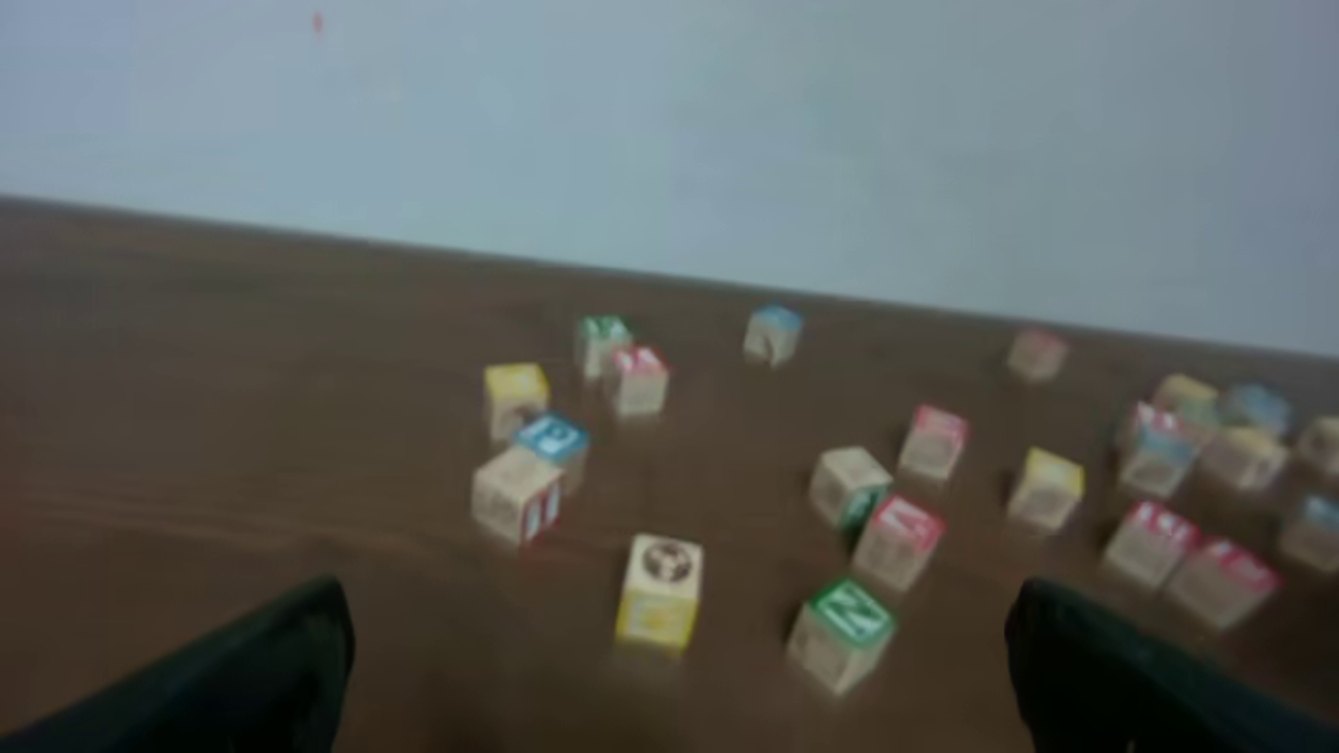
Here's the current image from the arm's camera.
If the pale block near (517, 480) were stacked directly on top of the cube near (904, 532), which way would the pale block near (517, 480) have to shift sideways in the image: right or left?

Right

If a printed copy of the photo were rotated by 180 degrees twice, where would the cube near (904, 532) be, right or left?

Right

